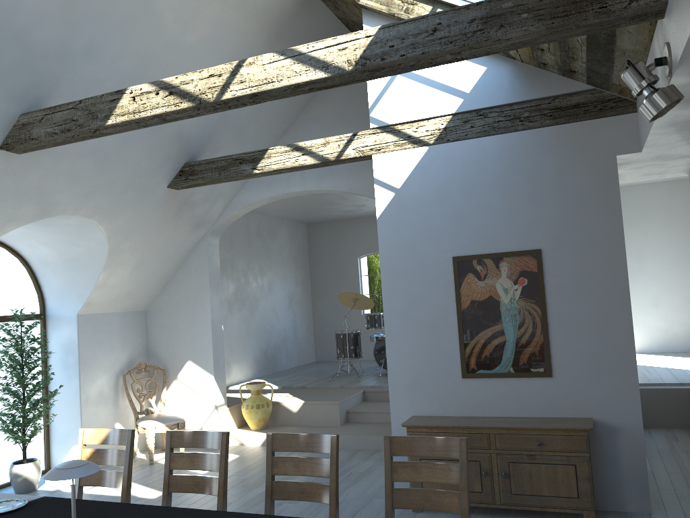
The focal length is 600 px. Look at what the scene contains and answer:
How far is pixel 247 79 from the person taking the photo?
3.76 meters

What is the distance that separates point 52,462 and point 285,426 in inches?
110

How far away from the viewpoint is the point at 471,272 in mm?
5131

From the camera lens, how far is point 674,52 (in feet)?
9.30

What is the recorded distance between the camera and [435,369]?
5.22 metres

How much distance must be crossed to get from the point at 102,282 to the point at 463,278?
4149 millimetres

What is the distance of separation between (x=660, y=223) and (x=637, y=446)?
688cm

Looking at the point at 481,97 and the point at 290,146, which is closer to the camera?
the point at 481,97

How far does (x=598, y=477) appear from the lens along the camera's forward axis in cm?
470

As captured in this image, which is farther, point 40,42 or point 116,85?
point 116,85

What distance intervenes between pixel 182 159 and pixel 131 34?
1.73 metres

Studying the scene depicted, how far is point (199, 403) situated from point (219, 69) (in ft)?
16.4

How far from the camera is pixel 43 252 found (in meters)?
6.74

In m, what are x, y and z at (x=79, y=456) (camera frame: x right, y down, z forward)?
(-1.83, 1.36, 4.11)

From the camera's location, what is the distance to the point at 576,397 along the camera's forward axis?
4.79 metres

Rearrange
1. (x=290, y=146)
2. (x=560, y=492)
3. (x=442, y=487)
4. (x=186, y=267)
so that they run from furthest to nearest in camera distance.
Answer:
(x=186, y=267) → (x=290, y=146) → (x=442, y=487) → (x=560, y=492)

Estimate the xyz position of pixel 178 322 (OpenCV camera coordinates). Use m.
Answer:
(-2.17, 0.83, 7.81)

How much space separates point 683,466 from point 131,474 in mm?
4935

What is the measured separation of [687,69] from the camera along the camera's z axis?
2.87m

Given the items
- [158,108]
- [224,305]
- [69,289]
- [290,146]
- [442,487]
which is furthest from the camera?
[224,305]

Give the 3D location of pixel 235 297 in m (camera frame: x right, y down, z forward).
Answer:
(-1.84, 0.65, 10.05)

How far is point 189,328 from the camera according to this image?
25.4 feet

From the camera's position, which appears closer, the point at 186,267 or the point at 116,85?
the point at 116,85
